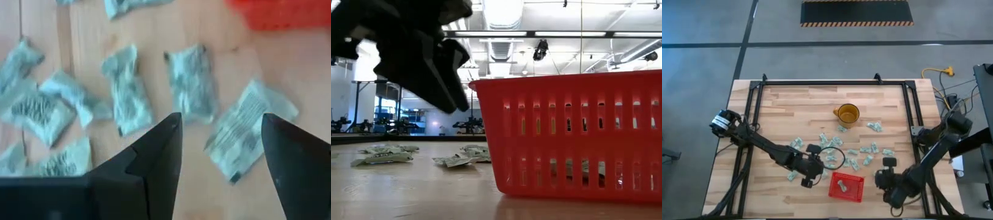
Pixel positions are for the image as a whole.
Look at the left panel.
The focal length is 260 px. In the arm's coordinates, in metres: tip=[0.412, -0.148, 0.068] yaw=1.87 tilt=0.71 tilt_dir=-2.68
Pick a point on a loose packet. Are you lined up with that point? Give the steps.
Loose packet: pixel (243, 129)
Spot straight below the gripper: (228, 139)
Offset right in the image ≈ 0.010 m
Offset up in the image ≈ 0.006 m
Image right, in the arm's axes = (cos(yaw), sin(yaw)) = (cos(1.87), sin(1.87)) = (-0.295, 0.956)
Image up, in the arm's axes = (-sin(yaw), cos(yaw)) = (-0.956, -0.295)
Move = offset right × image right + offset up × image up = 0.010 × (-0.295, 0.956) + 0.006 × (-0.956, -0.295) = (-0.009, 0.008) m
New position = tip + move = (0.412, -0.148) + (-0.009, 0.008) = (0.403, -0.140) m
Distance to move = √((-0.009)² + 0.008²) = 0.012 m
Lined up (within 0.02 m)? 0.012 < 0.02, so yes
